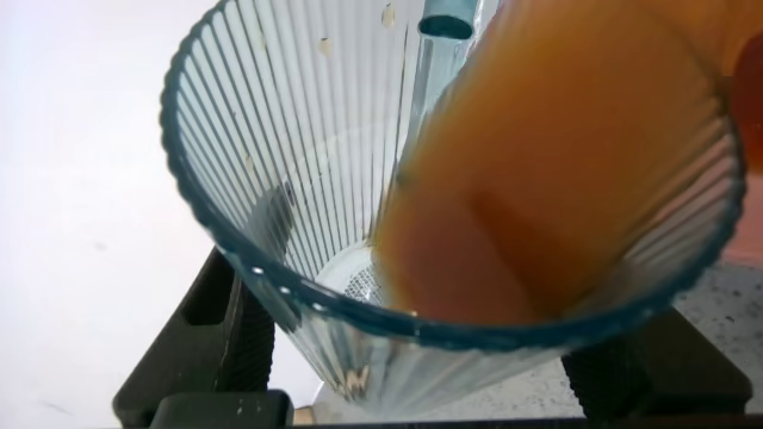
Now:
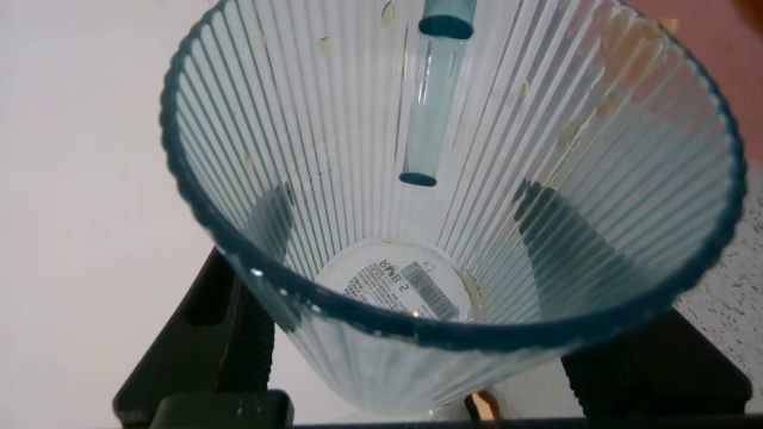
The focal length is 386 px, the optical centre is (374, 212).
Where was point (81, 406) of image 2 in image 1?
out of view
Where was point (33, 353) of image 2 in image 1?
out of view
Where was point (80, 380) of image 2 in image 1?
out of view
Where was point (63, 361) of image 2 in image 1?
out of view
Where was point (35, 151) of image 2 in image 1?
out of view
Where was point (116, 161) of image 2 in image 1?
out of view
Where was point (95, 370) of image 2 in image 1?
out of view
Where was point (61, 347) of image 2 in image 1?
out of view
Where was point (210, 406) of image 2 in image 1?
on the gripper
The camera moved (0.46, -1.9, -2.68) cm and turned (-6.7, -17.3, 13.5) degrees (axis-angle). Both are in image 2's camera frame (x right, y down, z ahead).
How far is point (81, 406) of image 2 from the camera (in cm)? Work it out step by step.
Same point in image 1: out of view, so can't triangulate
Depth by eye ≈ 43.8 cm
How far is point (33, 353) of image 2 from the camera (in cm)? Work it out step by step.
Same point in image 1: out of view, so can't triangulate
Depth by eye ≈ 40.6 cm
